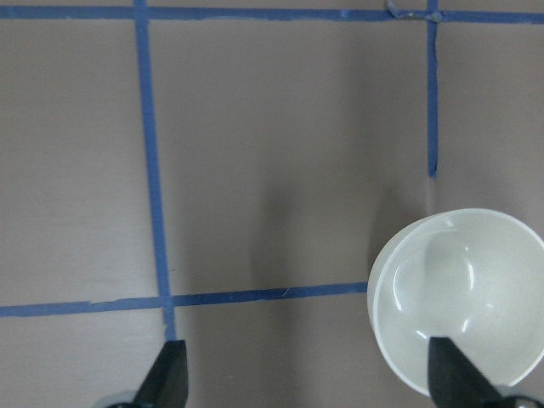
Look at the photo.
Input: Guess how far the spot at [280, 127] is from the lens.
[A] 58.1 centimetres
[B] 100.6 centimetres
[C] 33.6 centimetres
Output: [C] 33.6 centimetres
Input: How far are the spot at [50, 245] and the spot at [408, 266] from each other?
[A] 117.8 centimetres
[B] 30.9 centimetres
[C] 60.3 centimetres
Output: [B] 30.9 centimetres
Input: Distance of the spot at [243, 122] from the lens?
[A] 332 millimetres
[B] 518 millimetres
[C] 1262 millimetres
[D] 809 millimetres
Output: [A] 332 millimetres
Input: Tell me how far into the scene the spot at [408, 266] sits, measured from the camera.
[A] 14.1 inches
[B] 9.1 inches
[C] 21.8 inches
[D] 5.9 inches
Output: [A] 14.1 inches
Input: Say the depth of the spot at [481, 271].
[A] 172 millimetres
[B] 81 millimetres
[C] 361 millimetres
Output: [C] 361 millimetres
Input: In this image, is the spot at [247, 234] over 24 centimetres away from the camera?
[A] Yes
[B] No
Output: [A] Yes
